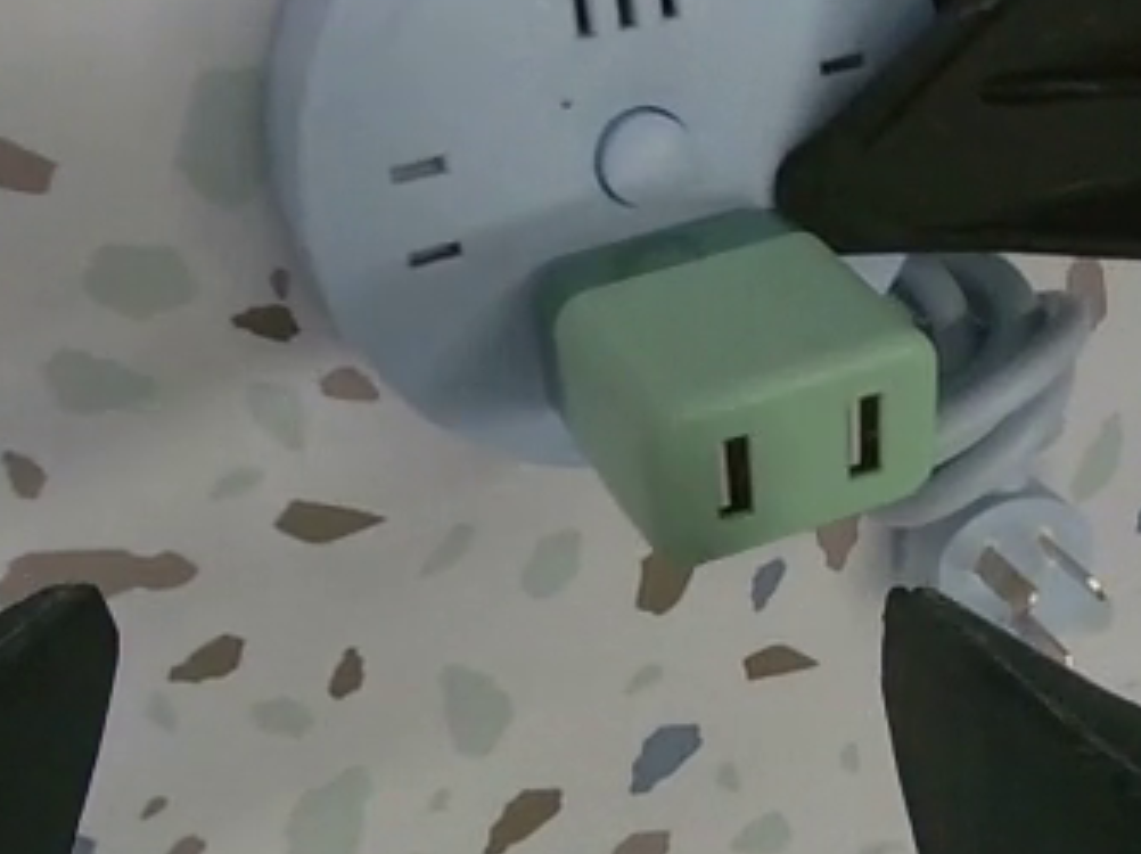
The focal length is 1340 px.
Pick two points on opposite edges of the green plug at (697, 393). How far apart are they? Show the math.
Actual span ≈ 4.8 cm
Edge pixels: (573, 432), (919, 325)
Apparent span = √((919 − 573)² + (432 − 325)²) = 362 px
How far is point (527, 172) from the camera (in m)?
0.186
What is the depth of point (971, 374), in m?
0.216
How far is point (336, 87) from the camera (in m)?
0.174
